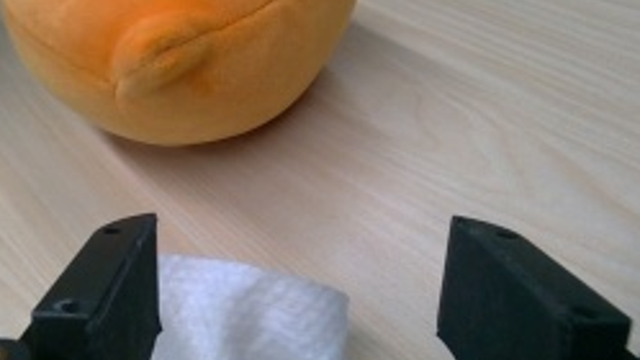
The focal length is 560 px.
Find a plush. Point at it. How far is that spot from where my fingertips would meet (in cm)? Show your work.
Where the fingertips would meet: pixel (289, 256), depth ≈ 11.2 cm
Plush: pixel (176, 3), depth ≈ 16.6 cm
Ahead = object depth - fingertip depth = 16.6 - 11.2 = 5.4 cm
Right of the fingertips ≈ -2.9 cm
Down from the fingertips ≈ -7.1 cm
Total distance = sqrt(ahead^2 + right^2 + down^2) = sqrt(5.4^2 + (-2.9)^2 + (-7.1)^2) = 9.4 cm
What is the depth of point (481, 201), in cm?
19.3
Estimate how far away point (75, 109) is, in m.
0.203
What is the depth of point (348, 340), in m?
0.171
